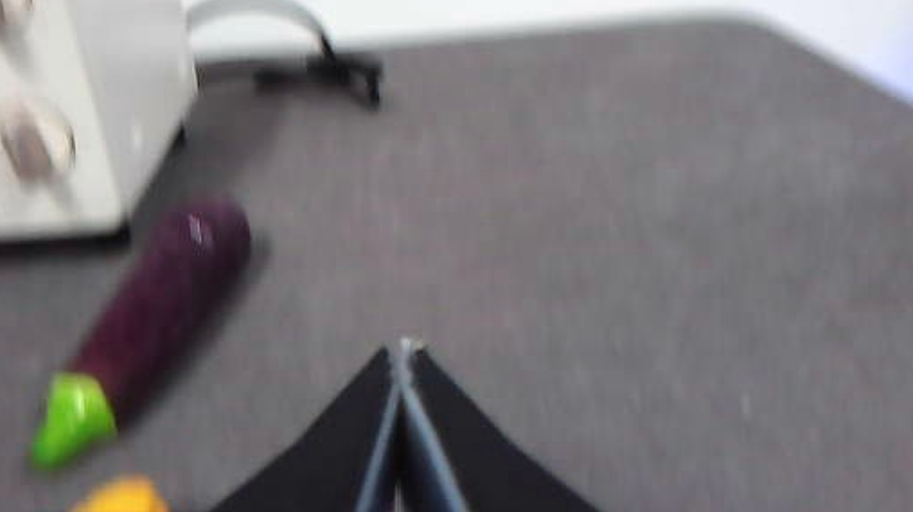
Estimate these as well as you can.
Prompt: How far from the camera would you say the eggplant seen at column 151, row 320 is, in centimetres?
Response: ~33.9 centimetres

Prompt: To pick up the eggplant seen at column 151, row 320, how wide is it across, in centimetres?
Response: ~3.8 centimetres

